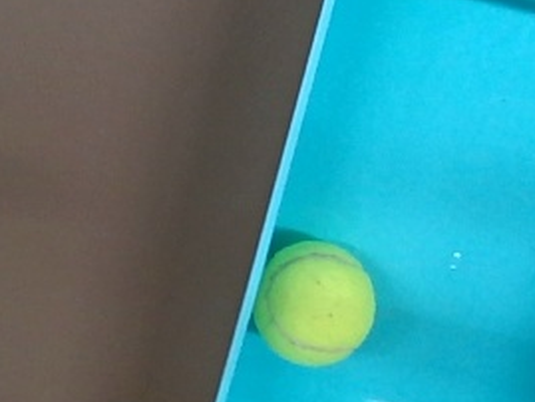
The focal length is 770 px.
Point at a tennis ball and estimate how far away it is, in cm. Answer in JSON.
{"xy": [315, 297], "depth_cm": 38.0}
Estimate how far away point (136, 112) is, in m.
0.423
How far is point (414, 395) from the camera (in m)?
0.458
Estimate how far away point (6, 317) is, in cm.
46.1
